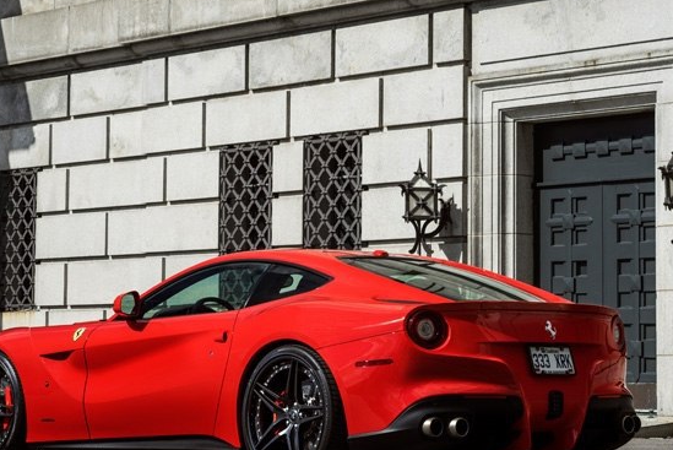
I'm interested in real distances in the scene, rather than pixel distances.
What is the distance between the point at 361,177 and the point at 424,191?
4.13 ft

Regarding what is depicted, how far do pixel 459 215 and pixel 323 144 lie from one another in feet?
7.05

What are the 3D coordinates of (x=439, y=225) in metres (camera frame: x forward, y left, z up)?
(19.10, -1.02, 0.00)

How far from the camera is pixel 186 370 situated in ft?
36.0

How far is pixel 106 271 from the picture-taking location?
909 inches

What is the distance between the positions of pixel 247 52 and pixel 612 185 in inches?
196

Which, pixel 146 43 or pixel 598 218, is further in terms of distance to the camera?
pixel 146 43

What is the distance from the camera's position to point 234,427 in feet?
34.9

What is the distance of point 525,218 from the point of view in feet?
62.4

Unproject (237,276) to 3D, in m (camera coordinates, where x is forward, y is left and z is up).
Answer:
(11.13, 0.58, -0.30)

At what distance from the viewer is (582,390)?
414 inches

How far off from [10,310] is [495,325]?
1509cm

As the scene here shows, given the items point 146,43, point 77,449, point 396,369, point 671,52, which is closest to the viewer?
point 396,369

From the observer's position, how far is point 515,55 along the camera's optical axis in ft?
61.6

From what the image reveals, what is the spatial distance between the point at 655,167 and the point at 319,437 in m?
8.59

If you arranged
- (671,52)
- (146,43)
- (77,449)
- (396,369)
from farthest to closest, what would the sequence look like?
1. (146,43)
2. (671,52)
3. (77,449)
4. (396,369)

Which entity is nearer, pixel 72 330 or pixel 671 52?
pixel 72 330

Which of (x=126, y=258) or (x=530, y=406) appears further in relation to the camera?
(x=126, y=258)

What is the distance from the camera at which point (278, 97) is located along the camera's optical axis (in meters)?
21.1

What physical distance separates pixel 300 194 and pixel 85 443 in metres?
9.39

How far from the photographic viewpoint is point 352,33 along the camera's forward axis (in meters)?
20.3

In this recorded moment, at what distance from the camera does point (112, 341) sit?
11.5m

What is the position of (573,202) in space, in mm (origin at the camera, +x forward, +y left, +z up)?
(18831, -2293, 217)
